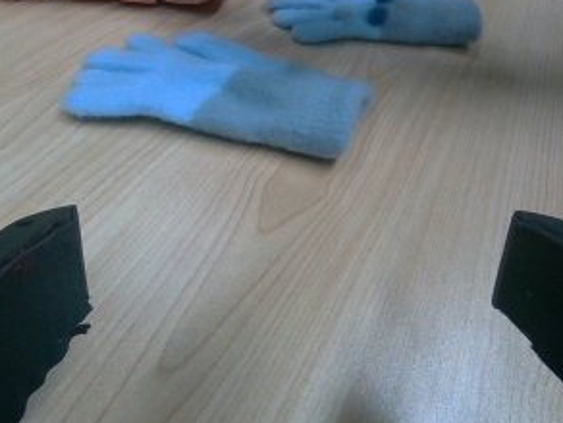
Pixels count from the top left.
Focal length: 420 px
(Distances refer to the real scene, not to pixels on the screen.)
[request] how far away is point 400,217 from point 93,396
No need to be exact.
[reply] 12 centimeters
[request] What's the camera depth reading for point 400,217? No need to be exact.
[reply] 16 centimeters
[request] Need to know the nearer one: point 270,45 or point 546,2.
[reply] point 270,45
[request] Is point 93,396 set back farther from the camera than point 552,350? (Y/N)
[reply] Y
